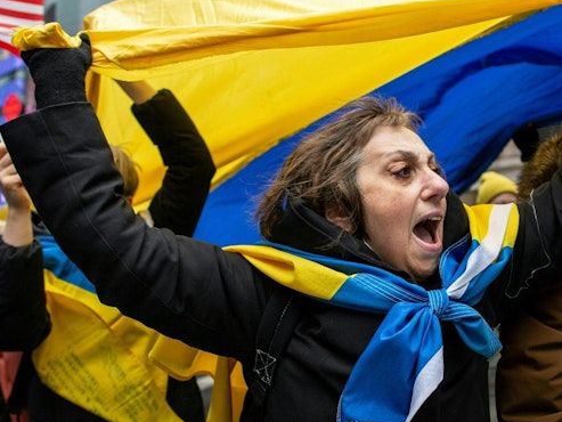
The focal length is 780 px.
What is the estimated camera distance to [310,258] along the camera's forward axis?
5.66 ft

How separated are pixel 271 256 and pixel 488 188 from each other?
3268mm

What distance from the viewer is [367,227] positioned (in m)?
1.86

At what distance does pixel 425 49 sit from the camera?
2.85m

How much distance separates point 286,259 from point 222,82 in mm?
1534

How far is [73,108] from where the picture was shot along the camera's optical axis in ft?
5.82

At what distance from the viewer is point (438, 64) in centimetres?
306

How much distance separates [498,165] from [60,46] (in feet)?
67.4

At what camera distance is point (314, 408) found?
1.68m

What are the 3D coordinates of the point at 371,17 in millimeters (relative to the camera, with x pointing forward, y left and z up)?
(2121, -249, 535)

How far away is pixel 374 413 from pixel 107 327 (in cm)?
143

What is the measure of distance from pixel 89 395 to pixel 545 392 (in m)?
1.56

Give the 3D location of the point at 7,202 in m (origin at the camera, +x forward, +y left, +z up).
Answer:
(2.50, 0.85, 0.03)

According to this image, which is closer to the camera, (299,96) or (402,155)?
(402,155)

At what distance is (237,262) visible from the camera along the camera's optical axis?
71.2 inches

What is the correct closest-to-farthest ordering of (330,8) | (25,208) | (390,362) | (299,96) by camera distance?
(390,362) < (330,8) < (25,208) < (299,96)

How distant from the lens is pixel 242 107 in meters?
3.14

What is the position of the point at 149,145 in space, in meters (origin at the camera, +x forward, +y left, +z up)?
(3.40, 0.56, 0.28)

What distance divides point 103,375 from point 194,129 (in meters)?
0.91

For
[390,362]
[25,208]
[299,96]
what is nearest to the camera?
[390,362]

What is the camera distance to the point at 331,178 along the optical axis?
6.15ft

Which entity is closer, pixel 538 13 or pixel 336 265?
pixel 336 265
